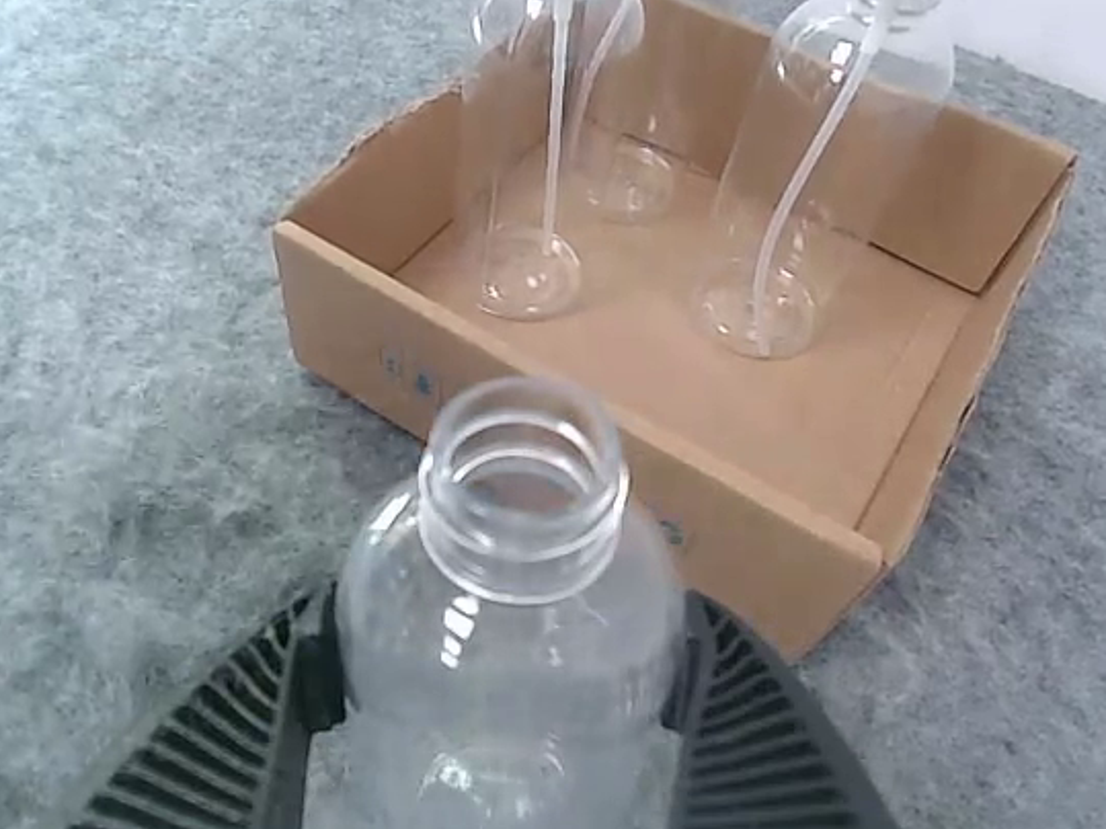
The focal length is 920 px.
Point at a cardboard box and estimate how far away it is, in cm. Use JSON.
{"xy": [788, 472], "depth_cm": 25.9}
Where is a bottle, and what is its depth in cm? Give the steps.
Location: (511, 600)
Endpoints: (341, 650), (680, 650)
Size in pixels = 680 - 341 = 339 px
Physical size ≈ 4.3 cm
Distance from the camera = focal length · physical size / size in pixels = 920 · 4.3 / 339 = 11.7 cm
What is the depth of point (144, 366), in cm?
26.8
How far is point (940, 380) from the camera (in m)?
0.266
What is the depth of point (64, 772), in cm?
20.3
